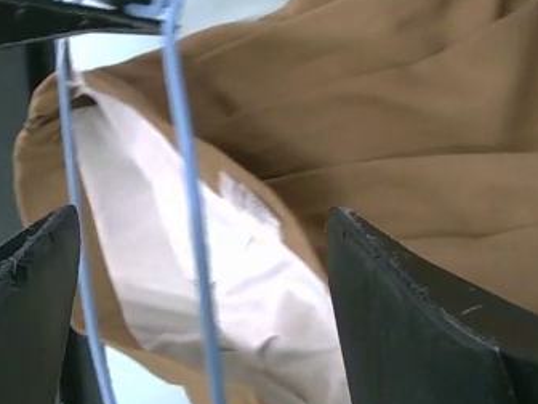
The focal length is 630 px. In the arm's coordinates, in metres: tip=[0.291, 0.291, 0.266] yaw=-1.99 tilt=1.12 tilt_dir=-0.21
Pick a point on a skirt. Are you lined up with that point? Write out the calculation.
Skirt: at (457, 127)
Where the gripper would land, going straight down: (369, 246)
Gap right in the image ≈ 0.055 m
Gap up in the image ≈ 0.063 m
Image right, in the arm's axes = (cos(yaw), sin(yaw)) = (cos(-1.99), sin(-1.99)) = (-0.407, -0.913)
Image up, in the arm's axes = (-sin(yaw), cos(yaw)) = (0.913, -0.407)
Move = gap right × image right + gap up × image up = 0.055 × (-0.407, -0.913) + 0.063 × (0.913, -0.407) = (0.035, -0.076) m
New position = tip + move = (0.291, 0.291) + (0.035, -0.076) = (0.326, 0.215) m
Distance to move = √(0.035² + (-0.076)²) = 0.084 m
Lined up (within 0.02 m)? 0.084 ≥ 0.02, so no
